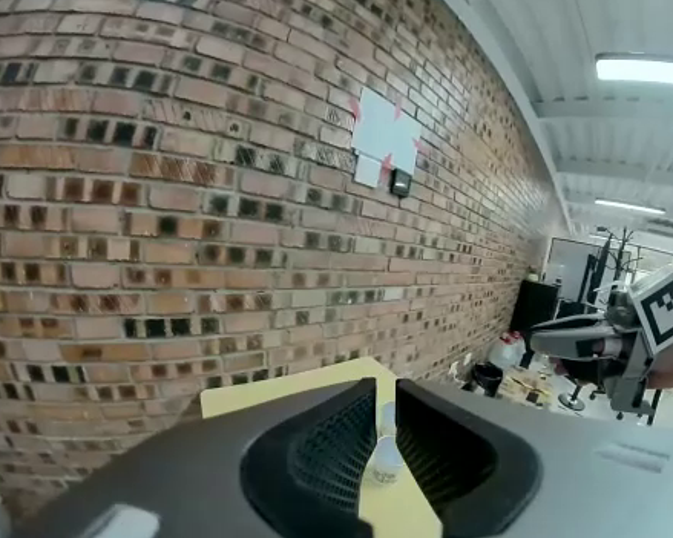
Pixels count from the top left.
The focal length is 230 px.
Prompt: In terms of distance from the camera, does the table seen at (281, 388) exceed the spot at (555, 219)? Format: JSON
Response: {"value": false}

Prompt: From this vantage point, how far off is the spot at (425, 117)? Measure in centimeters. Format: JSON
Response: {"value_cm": 78}

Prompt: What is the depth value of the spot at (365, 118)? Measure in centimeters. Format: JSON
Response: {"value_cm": 66}

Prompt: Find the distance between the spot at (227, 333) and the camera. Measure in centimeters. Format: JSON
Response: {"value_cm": 60}

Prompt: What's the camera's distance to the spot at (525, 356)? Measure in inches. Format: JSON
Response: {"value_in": 69}

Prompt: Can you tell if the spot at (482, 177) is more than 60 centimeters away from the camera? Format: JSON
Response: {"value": true}

